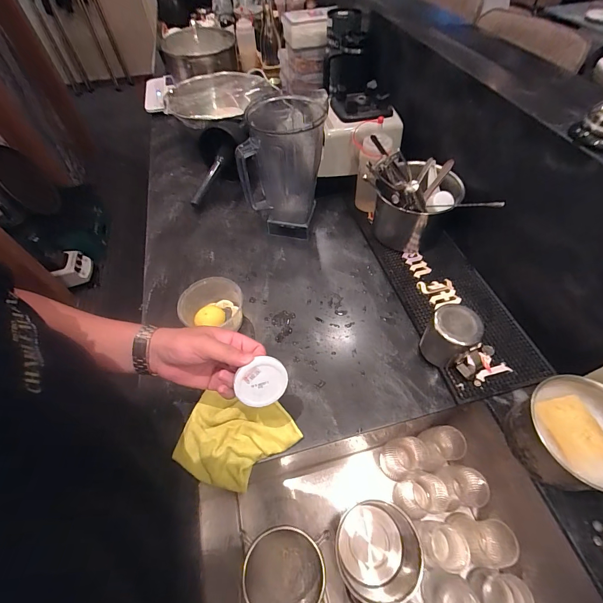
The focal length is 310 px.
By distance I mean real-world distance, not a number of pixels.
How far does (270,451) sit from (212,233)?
20.35 inches

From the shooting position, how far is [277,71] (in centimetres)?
122.8

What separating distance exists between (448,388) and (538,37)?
1.268m

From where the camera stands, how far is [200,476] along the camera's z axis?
449mm

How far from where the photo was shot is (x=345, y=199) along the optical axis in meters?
0.787

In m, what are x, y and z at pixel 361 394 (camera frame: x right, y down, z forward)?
(0.101, 0.157, 0.518)

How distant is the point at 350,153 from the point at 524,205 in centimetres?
38.7

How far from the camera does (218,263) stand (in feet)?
2.268

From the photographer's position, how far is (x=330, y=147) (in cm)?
71.1

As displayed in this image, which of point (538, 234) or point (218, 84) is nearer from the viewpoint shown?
point (538, 234)

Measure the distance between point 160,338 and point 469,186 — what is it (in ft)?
1.970

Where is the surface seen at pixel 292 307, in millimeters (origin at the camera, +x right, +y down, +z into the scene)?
(-18, 12, 618)

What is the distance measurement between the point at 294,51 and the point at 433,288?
0.831 metres

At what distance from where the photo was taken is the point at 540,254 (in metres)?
0.510

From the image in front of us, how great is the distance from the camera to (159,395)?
20.30 inches

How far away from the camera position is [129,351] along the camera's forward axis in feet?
1.234

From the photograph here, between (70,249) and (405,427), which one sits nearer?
(405,427)

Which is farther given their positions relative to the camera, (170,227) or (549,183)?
(170,227)

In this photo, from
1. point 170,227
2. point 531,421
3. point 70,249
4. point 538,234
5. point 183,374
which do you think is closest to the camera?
point 183,374

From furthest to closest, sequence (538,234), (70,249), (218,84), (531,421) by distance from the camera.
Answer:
(70,249)
(218,84)
(538,234)
(531,421)

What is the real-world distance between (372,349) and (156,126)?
3.523 feet

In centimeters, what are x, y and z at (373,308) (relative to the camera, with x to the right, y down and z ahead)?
(14.5, 1.5, 61.7)

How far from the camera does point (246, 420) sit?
0.480 m
